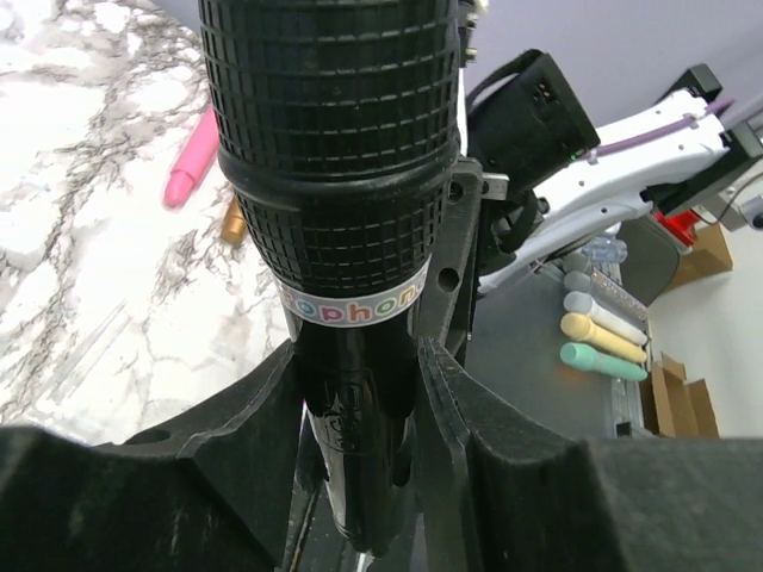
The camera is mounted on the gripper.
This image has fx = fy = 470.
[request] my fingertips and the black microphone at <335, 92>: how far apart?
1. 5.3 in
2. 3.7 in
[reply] 2
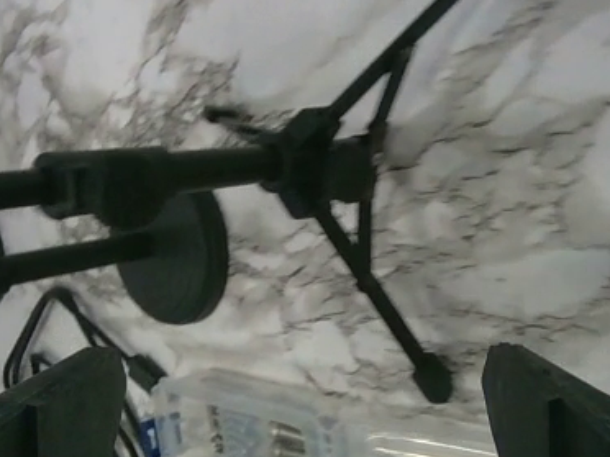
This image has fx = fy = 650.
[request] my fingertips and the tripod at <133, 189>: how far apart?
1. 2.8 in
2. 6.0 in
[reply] 1
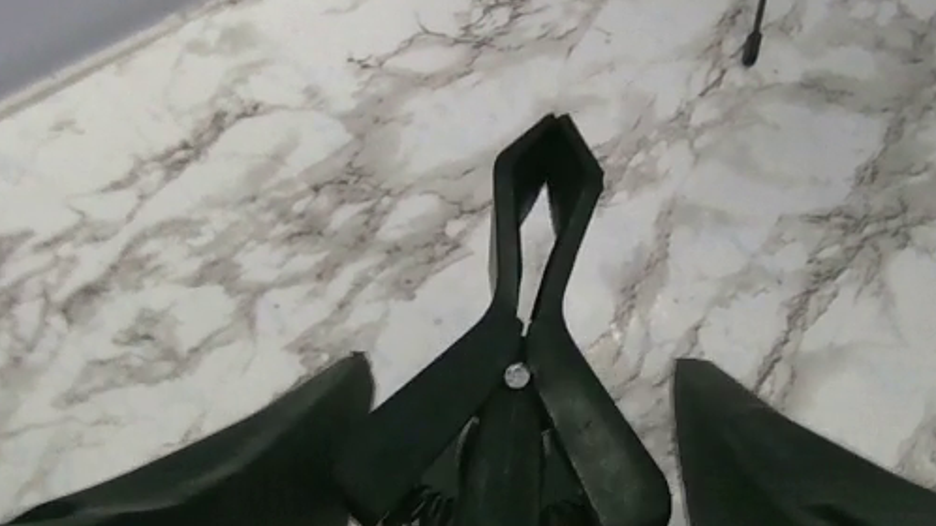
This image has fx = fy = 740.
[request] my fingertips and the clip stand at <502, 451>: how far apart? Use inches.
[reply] 0.6 in
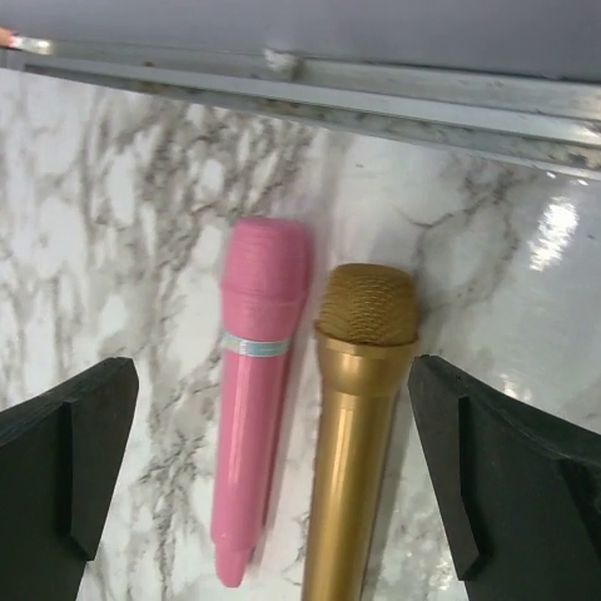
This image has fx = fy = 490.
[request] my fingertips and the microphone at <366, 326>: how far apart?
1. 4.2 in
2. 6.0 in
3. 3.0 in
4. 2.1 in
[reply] 3
